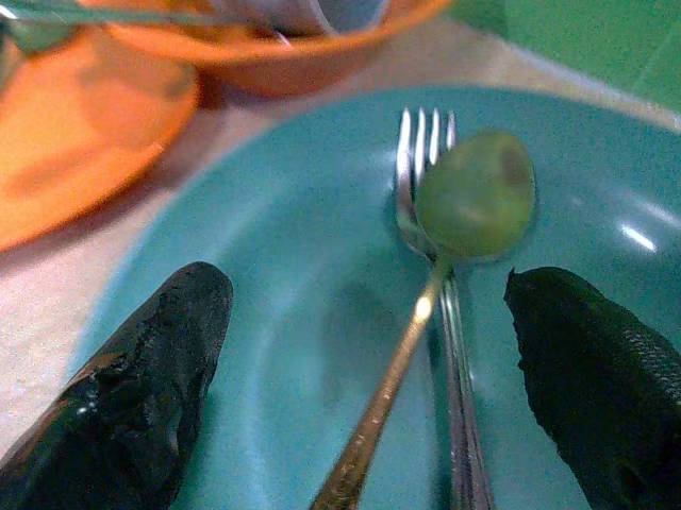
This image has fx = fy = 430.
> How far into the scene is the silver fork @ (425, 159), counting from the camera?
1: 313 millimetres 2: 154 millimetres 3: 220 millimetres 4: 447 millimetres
2
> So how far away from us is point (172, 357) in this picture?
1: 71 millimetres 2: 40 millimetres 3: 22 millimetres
1
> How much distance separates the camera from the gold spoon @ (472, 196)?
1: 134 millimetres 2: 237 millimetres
1
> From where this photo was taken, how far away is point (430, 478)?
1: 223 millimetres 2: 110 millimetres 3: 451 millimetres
2
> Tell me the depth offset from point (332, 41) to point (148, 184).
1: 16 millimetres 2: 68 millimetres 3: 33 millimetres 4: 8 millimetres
3
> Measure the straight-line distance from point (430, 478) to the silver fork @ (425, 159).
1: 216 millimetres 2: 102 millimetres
2
